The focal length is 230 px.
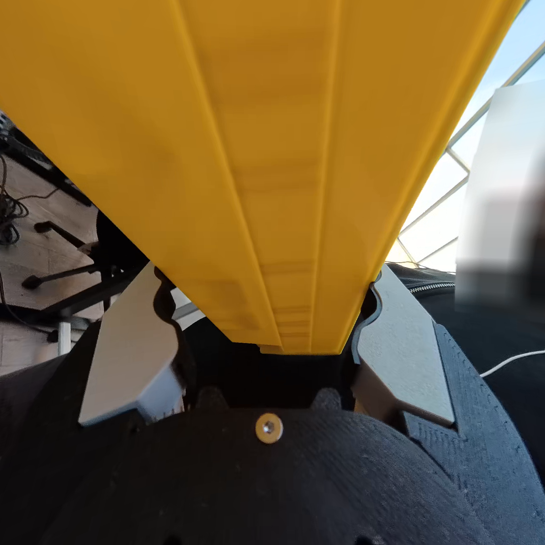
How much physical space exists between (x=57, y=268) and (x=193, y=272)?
5.691 feet

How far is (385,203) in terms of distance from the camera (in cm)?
7.1

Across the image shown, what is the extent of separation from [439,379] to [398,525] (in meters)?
0.039

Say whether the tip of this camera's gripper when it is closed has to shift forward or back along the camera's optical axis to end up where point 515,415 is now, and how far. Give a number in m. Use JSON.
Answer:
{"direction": "forward", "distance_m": 0.037}

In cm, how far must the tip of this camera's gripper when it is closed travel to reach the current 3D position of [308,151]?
9.6

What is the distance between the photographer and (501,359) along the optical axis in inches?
7.28

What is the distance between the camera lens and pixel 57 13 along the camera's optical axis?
41 mm

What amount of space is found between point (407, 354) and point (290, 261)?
52 millimetres

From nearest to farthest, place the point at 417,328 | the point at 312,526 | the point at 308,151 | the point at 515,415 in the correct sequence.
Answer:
the point at 312,526 < the point at 308,151 < the point at 417,328 < the point at 515,415

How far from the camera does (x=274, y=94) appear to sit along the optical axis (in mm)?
49

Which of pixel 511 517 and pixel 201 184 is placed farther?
pixel 201 184

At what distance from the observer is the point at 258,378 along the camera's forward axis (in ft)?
0.688

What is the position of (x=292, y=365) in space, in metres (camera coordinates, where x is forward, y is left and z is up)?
(0.217, -0.019, -0.088)

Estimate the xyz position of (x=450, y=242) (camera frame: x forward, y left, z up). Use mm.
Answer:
(4452, -3462, 578)

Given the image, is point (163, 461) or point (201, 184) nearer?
point (163, 461)

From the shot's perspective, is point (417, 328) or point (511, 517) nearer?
point (511, 517)

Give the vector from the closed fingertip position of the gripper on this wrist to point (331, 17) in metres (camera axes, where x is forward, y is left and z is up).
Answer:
(-0.112, -0.010, 0.031)

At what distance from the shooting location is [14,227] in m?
1.142

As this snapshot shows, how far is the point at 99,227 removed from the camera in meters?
1.206

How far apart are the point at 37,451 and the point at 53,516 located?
0.049 feet

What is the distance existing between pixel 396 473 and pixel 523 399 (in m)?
0.247

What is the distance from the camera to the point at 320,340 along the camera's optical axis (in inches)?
6.26

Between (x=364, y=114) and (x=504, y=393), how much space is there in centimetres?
27.3

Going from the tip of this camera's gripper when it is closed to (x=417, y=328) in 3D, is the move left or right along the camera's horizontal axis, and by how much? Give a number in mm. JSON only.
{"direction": "right", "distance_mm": 51}

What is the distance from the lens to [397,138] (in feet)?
0.183

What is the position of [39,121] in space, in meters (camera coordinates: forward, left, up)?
(0.056, 0.057, 0.037)

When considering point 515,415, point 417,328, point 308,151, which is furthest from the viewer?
point 515,415
